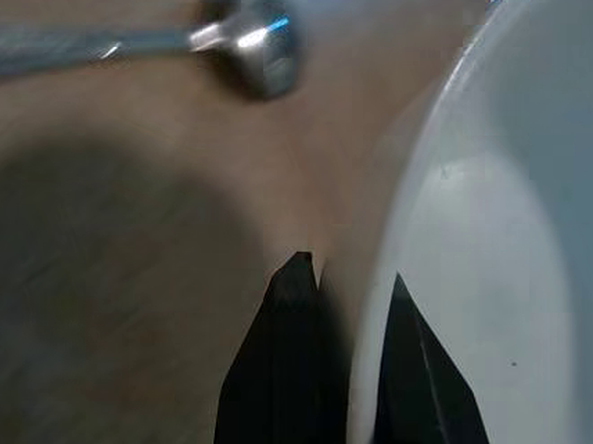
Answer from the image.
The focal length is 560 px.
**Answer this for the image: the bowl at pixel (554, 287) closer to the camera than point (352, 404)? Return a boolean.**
False

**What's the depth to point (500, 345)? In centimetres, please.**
14.5 centimetres.

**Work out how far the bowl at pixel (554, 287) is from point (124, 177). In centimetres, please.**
11.6 centimetres.

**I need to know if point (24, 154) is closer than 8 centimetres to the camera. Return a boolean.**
False

